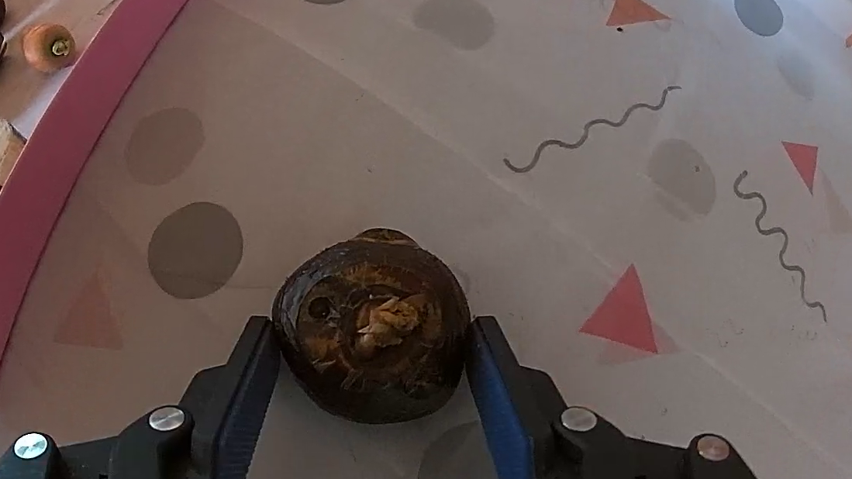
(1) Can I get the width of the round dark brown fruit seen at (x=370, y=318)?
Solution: 4.5 cm
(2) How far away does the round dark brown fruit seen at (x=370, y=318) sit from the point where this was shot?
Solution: 10.4 cm
